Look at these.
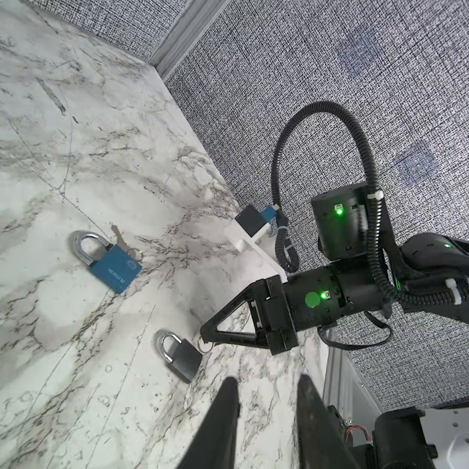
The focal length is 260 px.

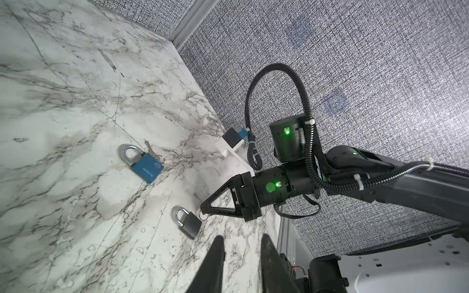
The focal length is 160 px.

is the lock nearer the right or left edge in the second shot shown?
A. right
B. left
B.
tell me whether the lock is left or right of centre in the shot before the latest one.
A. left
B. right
A.
